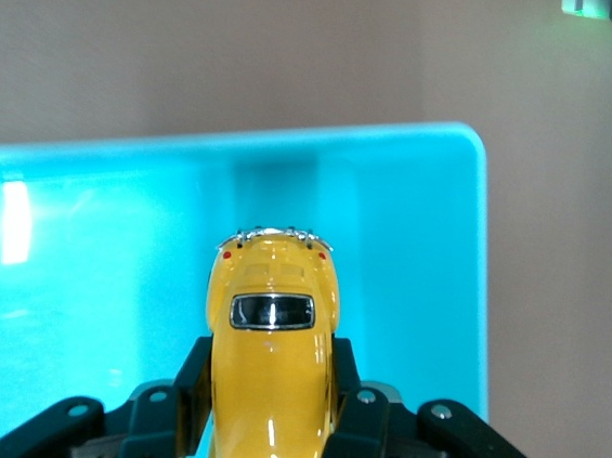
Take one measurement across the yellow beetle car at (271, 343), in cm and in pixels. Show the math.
Actual span ≈ 3.7 cm
Edge pixels: (212, 343), (331, 343)
Span in pixels = 331 − 212 = 119 px
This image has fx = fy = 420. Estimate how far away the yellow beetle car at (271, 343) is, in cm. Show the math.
Distance from the camera = focal length × actual span / span in pixels = 420 × 3.7 / 119 = 13.1 cm
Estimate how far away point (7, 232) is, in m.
0.197
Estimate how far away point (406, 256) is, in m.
0.227
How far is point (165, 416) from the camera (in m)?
0.105
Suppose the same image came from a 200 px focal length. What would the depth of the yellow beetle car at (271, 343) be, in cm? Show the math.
Distance from the camera = focal length × actual span / span in pixels = 200 × 3.7 / 119 = 6.2 cm
